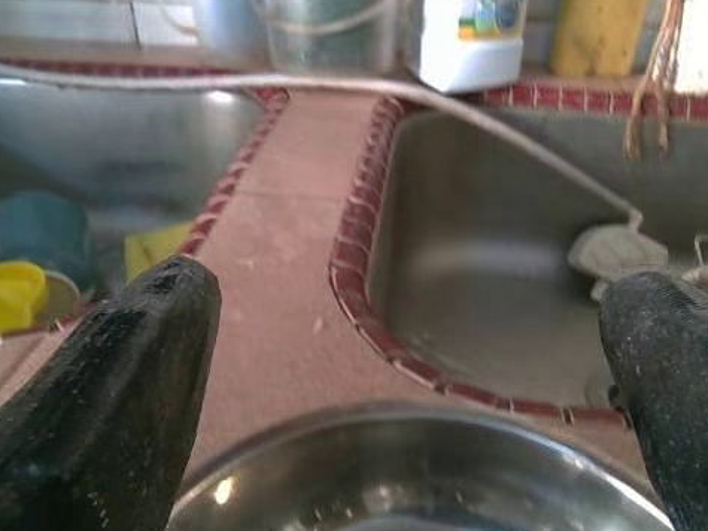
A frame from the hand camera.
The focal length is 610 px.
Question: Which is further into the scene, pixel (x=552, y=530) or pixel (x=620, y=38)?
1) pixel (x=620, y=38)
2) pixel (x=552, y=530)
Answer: 1

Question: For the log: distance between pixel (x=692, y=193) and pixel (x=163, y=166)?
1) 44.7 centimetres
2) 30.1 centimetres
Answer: 1

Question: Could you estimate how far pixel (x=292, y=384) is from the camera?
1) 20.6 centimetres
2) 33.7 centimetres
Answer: 1

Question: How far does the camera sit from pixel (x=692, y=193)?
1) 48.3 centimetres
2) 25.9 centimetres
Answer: 1

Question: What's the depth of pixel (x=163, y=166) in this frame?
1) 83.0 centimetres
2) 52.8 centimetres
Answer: 2

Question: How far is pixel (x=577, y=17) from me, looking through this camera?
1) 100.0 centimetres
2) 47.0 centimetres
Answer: 2

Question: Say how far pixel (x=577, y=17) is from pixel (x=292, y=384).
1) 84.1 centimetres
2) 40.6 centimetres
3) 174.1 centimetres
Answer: 2

